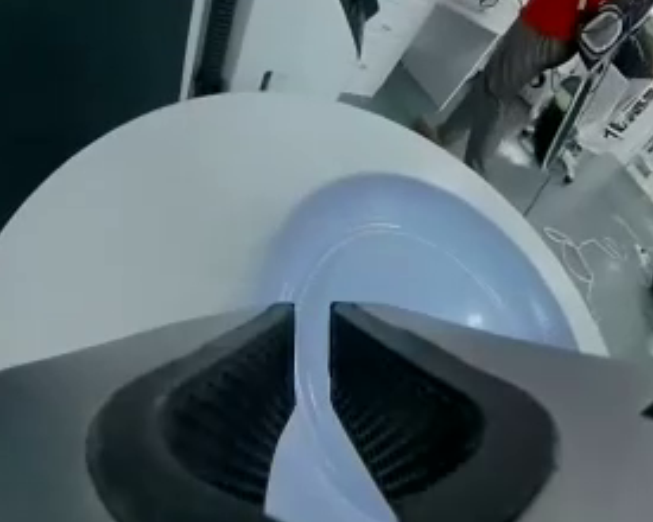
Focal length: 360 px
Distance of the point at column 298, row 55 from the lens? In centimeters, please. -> 42.6cm
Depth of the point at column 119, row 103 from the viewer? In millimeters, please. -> 361mm
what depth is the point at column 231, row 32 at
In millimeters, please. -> 348mm
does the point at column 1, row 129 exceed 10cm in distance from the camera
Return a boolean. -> True
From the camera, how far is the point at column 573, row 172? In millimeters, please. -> 2538mm
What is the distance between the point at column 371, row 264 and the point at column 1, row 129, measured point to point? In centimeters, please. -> 45.3cm
